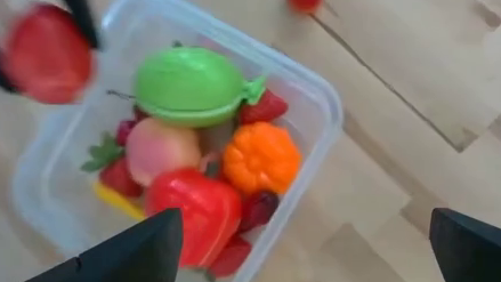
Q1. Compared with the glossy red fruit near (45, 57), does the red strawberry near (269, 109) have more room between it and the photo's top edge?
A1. yes

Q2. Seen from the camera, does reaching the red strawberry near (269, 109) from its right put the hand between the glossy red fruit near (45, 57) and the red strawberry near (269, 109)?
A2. no

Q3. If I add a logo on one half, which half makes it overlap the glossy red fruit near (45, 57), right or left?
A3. left

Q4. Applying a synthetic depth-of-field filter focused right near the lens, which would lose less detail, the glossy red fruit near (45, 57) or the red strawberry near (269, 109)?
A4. the glossy red fruit

